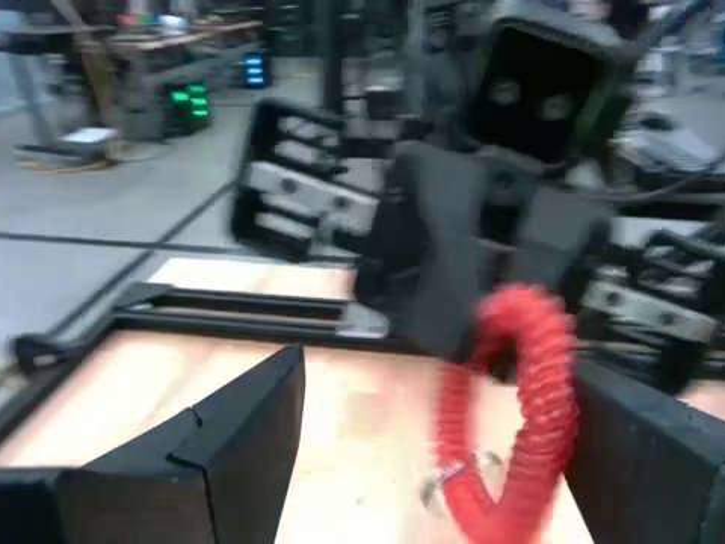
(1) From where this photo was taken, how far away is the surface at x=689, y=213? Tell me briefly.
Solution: Around 76.7 centimetres.
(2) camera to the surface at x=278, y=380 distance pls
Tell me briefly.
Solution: That's 8.6 centimetres.
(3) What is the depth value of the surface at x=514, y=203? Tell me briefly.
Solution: Depth: 16.8 centimetres.
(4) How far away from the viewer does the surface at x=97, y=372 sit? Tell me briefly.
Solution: It's 53.3 centimetres away.
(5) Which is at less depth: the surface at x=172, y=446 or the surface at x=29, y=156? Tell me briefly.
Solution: The surface at x=172, y=446 is closest.
